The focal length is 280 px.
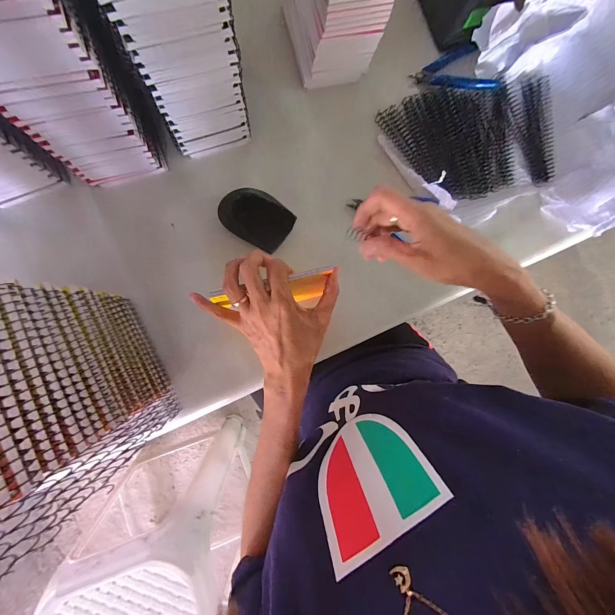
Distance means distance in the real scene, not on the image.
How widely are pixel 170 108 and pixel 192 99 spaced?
0.025 m

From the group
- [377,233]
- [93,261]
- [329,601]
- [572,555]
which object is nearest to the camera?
[572,555]

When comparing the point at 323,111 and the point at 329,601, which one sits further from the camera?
the point at 323,111

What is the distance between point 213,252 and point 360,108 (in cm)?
28.6

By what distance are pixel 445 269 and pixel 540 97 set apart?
38.3cm

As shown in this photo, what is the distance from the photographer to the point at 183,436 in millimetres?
1063

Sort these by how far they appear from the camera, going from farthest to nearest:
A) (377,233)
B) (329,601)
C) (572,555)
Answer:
(377,233), (329,601), (572,555)

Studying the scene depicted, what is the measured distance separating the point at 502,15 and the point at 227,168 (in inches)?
15.37

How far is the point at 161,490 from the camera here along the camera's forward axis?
101.4 cm

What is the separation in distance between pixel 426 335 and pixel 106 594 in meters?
1.228

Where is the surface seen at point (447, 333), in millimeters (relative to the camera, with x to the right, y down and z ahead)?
(601, 111, 1208)

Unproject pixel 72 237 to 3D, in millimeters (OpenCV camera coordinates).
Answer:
(-283, -84, 339)

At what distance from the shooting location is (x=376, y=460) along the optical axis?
9.69 inches

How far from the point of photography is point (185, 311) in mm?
361

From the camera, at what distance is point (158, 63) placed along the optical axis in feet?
0.818

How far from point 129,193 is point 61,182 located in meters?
0.076

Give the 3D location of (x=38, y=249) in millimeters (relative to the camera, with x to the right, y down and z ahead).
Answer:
(-319, -69, 334)

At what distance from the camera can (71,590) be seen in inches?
19.90

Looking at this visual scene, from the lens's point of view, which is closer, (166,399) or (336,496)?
(336,496)

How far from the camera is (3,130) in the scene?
26.6cm

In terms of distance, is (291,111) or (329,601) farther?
(291,111)

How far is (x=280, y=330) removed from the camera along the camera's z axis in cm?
28.5

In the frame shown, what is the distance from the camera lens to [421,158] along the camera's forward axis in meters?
0.393
